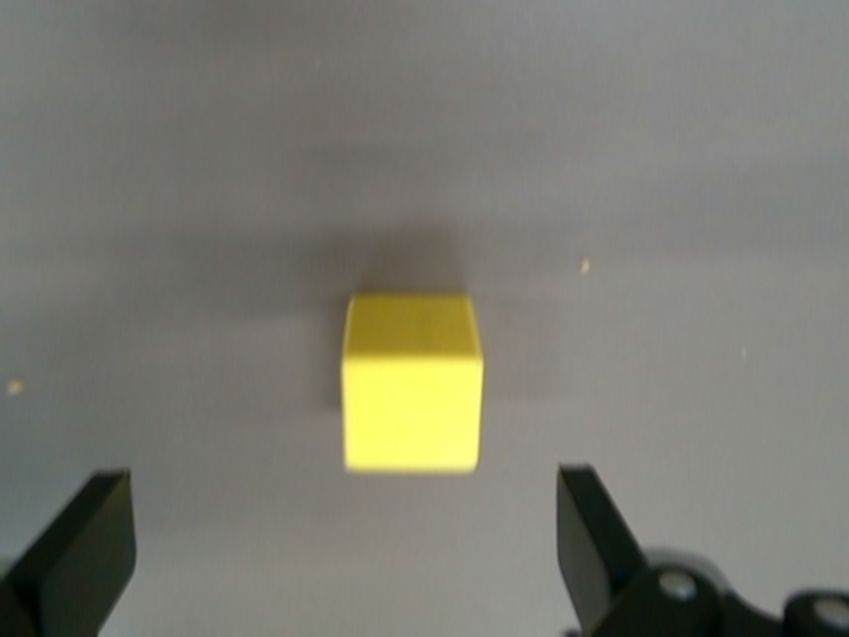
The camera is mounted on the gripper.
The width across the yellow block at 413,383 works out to 5.1 centimetres.
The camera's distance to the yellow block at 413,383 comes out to 25.6 centimetres.
